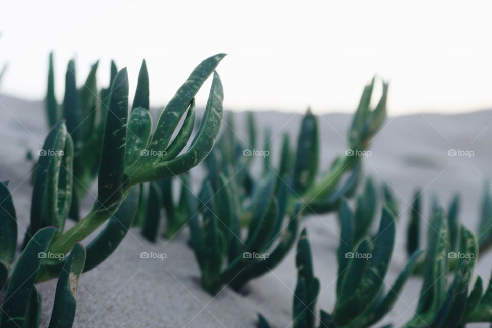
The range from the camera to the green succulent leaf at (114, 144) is 387 millimetres.
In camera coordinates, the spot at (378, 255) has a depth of 463 millimetres.
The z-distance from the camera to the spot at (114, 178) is 394 millimetres.
